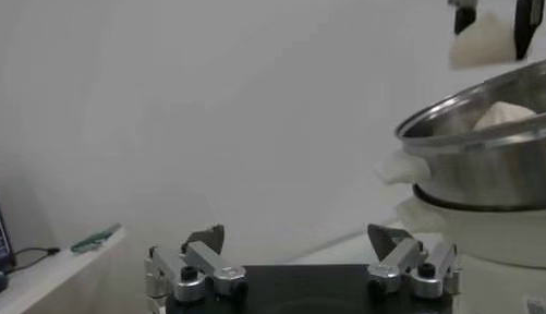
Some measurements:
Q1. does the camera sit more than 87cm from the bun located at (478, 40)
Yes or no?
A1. No

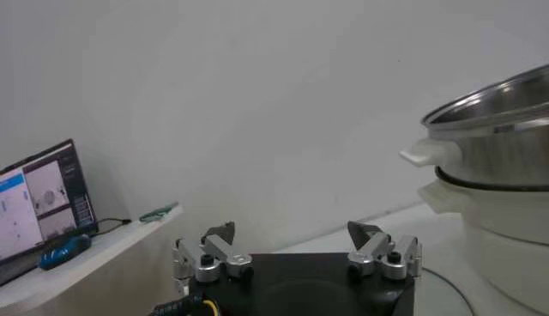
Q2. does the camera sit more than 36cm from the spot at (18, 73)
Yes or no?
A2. Yes

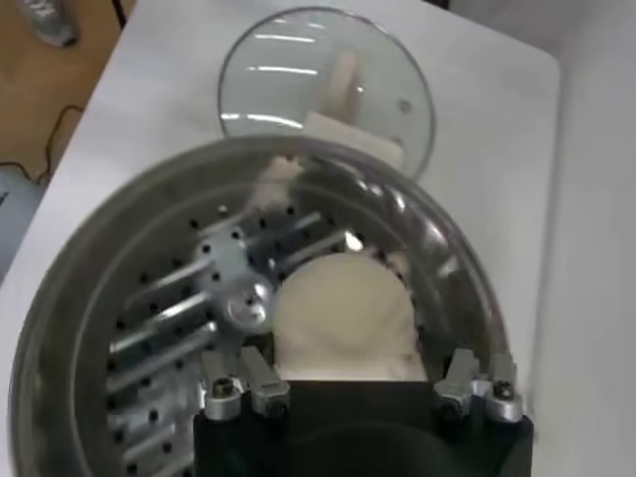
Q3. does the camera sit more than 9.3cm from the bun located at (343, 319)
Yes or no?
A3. Yes

